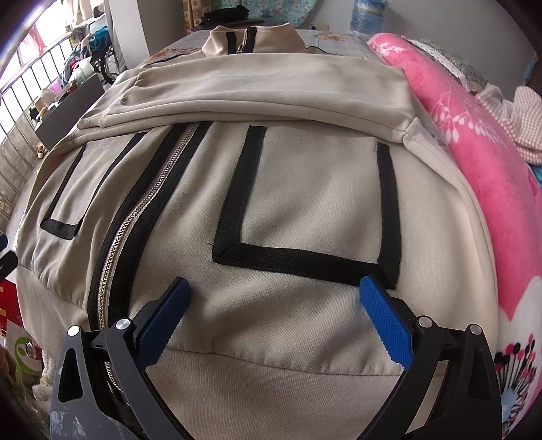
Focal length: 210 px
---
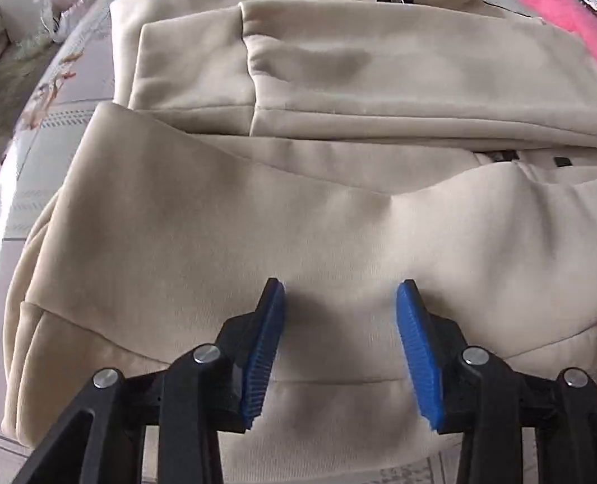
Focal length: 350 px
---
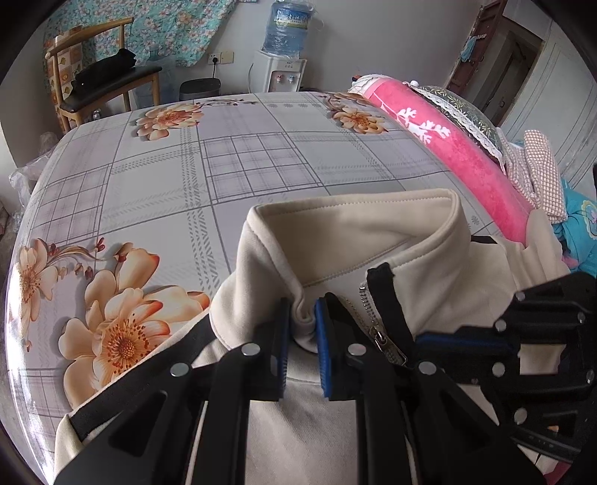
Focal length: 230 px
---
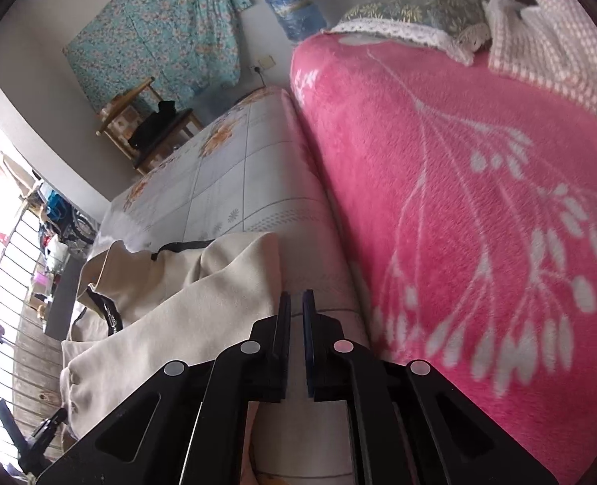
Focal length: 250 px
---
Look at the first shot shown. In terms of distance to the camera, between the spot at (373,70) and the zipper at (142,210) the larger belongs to the spot at (373,70).
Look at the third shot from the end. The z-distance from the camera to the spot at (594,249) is 0.134 m.
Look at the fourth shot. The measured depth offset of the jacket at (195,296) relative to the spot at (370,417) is 0.108 m.
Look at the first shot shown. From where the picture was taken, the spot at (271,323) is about 0.096 m away.
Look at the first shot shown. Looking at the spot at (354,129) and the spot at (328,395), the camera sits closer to the spot at (328,395).
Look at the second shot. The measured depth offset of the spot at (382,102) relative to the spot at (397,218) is 0.023 m.
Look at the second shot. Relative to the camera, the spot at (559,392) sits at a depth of 0.056 m.
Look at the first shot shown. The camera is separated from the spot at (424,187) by 0.131 m.
